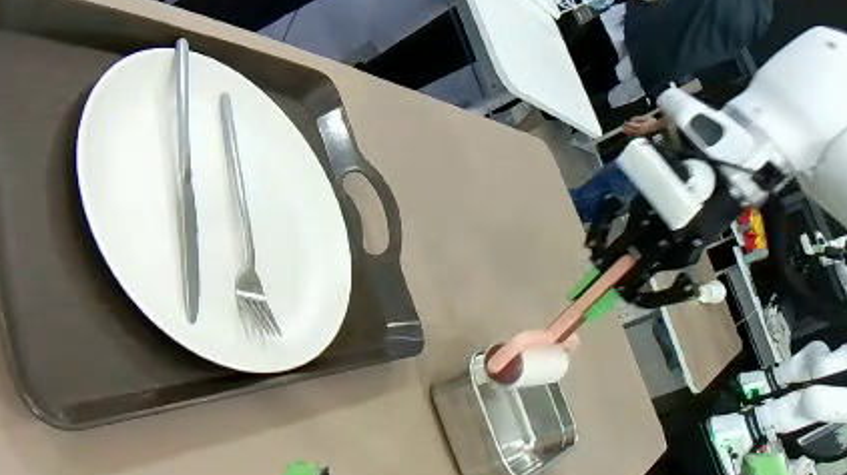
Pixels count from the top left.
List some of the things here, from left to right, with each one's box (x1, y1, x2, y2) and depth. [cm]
- white plate: [76, 48, 351, 373]; 42.4 cm
- silver knife: [175, 38, 201, 323]; 45.3 cm
- silver fork: [219, 94, 281, 337]; 48.5 cm
- white table: [652, 255, 743, 393]; 239.4 cm

